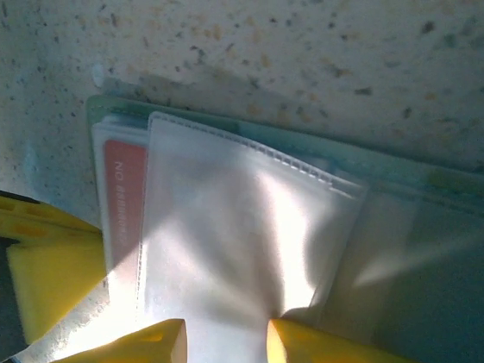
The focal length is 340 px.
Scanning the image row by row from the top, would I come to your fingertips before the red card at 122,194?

No

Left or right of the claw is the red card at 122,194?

Left

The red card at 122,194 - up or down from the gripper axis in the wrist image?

Up

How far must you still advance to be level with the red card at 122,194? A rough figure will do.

33 mm

